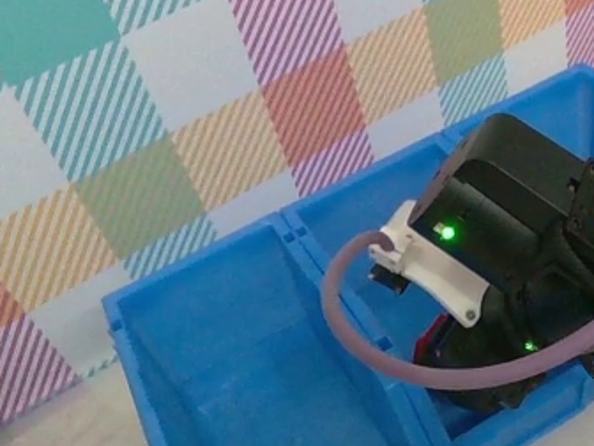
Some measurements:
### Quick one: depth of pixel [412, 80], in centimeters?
Roughly 68.5 cm.

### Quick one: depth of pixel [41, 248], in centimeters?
Roughly 59.0 cm.

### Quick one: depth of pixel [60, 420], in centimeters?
Roughly 61.4 cm.

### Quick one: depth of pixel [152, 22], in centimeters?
Roughly 54.8 cm.

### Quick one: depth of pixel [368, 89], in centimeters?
Roughly 66.6 cm.

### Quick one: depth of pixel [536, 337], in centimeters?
Roughly 34.0 cm.

